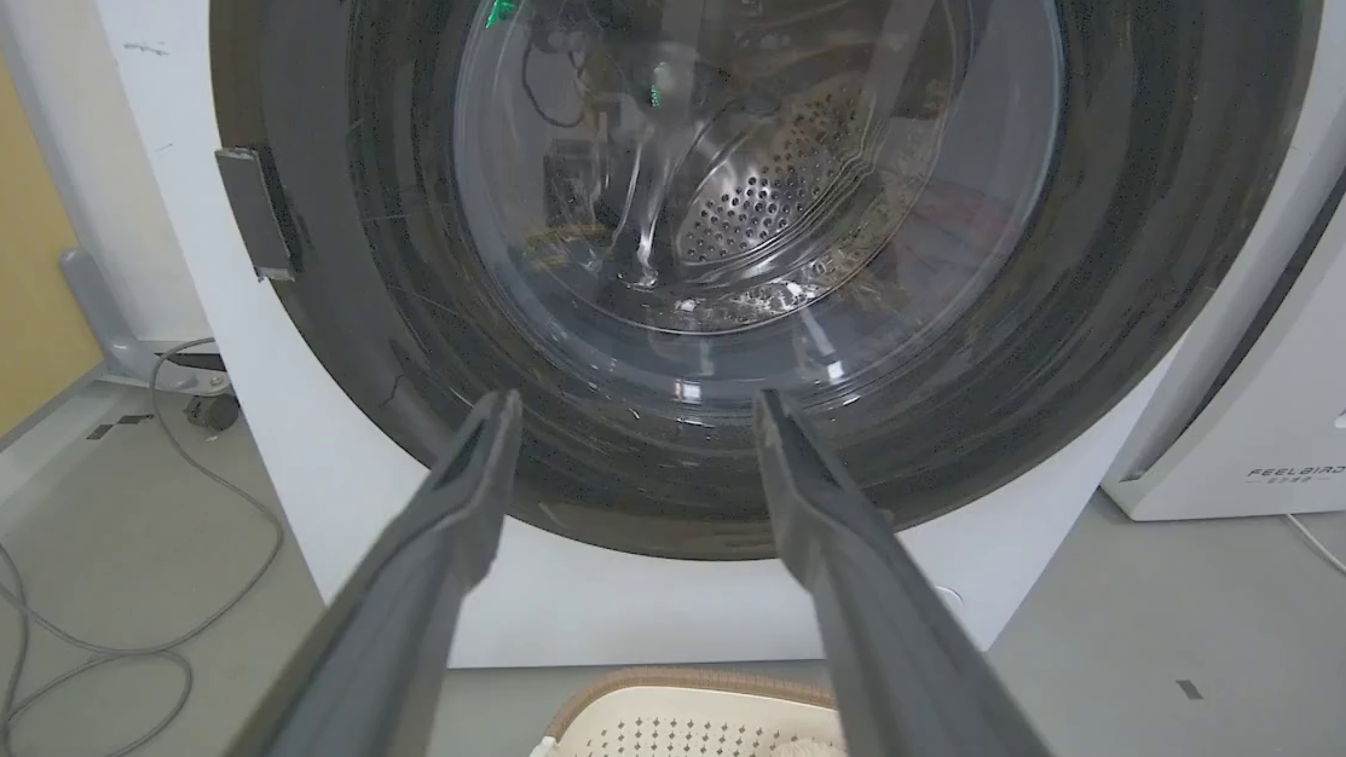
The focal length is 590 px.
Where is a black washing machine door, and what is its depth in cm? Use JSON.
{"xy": [1151, 256], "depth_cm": 29.2}
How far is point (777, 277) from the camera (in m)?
0.39
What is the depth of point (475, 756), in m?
0.51
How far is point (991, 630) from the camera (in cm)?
55.3
